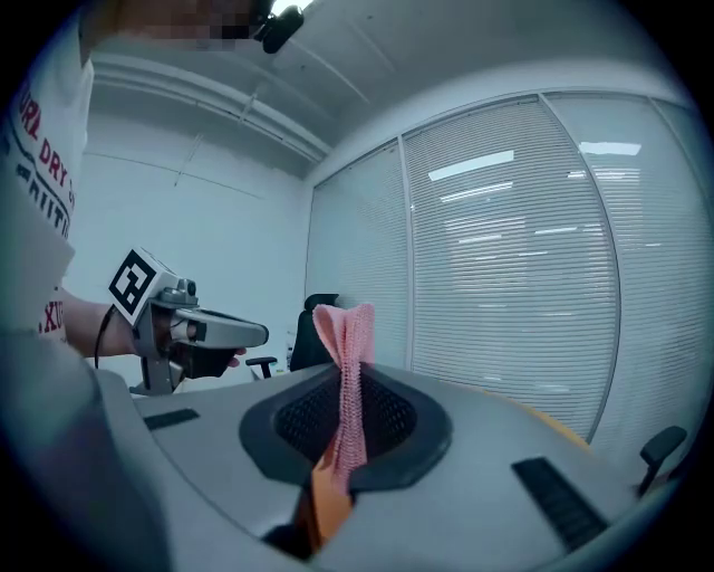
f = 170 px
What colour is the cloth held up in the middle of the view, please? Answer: The cloth is pink.
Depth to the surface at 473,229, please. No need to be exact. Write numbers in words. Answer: seventy-eight centimetres
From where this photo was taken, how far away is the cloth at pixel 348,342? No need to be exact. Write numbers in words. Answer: ten centimetres
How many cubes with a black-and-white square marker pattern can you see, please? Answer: Just one.
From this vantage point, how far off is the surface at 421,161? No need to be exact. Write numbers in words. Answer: one hundred centimetres
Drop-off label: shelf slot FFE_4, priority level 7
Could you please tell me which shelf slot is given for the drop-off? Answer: The shelf slot given is FFE_4.
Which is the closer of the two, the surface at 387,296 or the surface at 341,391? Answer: the surface at 341,391
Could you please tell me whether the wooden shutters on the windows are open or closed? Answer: The windows appear to have pale horizontal slatted blinds, not wooden shutters.
